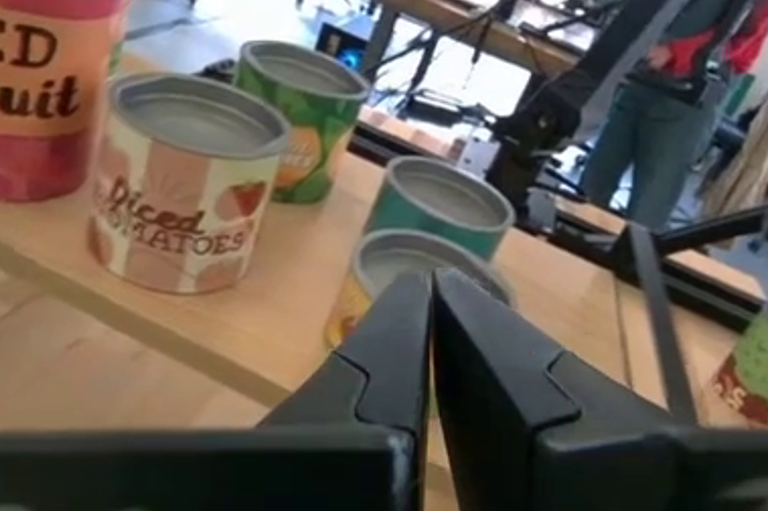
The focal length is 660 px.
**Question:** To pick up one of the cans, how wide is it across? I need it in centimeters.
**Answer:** about 5.9 cm

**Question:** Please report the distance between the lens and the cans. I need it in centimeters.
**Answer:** about 21.2 cm

